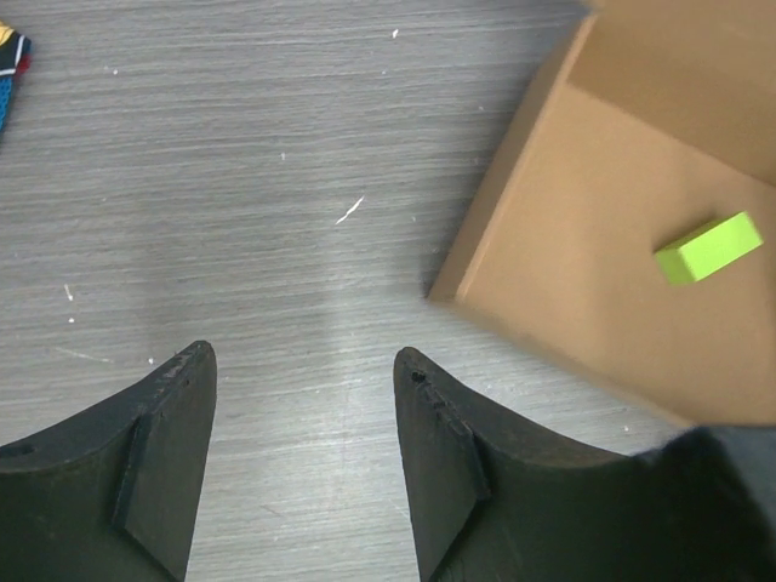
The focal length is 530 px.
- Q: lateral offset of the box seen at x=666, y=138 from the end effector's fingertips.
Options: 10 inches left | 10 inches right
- 10 inches right
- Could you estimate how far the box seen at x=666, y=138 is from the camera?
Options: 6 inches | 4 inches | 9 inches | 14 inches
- 14 inches
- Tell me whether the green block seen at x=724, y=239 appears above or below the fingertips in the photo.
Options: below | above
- above
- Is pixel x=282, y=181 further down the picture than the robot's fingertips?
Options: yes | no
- no
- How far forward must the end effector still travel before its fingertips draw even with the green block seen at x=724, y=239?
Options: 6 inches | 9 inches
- 6 inches
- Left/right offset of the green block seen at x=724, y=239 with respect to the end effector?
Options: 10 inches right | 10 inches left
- 10 inches right
